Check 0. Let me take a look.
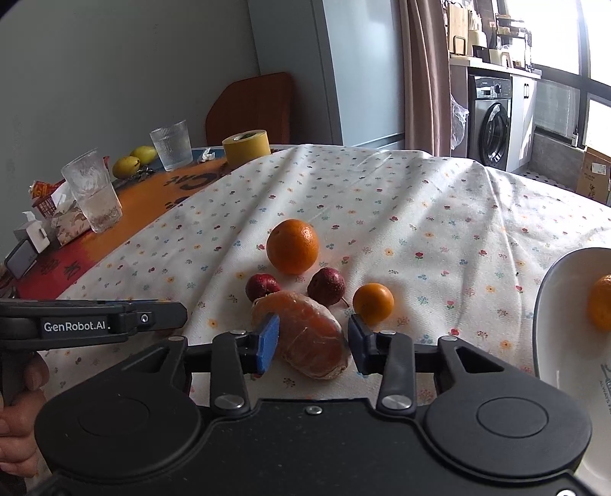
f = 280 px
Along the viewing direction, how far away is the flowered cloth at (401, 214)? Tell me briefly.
Approximately 26 cm.
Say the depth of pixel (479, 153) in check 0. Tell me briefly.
Somewhere near 137 cm.
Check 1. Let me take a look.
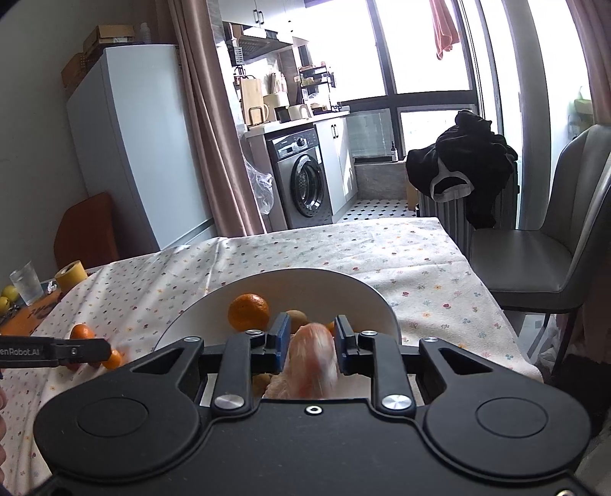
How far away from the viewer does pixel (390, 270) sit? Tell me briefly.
32 cm or so.
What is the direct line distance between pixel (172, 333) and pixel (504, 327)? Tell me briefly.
Just about 30 cm.
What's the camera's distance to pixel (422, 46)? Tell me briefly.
Looks like 189 cm.
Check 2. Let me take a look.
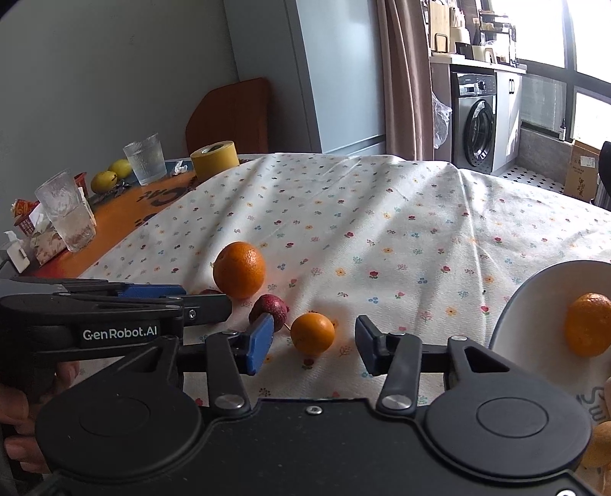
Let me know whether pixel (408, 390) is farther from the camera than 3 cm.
yes
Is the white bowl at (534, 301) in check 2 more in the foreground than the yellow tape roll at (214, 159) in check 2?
yes
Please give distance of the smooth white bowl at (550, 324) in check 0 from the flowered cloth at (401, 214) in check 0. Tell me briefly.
17 cm or so.
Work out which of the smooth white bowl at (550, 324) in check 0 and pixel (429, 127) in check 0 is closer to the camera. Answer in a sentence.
It's the smooth white bowl at (550, 324) in check 0.
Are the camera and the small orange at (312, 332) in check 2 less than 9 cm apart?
no
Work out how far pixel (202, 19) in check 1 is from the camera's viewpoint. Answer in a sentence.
It's 92 cm away.
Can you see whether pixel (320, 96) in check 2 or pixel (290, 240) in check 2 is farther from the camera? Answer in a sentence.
That's pixel (320, 96) in check 2.
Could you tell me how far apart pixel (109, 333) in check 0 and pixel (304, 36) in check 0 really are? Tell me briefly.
Around 102 cm.
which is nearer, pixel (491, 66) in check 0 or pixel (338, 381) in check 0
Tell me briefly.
Pixel (338, 381) in check 0, by the look of it.
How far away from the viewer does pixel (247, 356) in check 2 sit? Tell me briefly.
9 cm, roughly.
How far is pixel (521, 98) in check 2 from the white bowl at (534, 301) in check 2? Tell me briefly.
About 261 cm, straight-line.
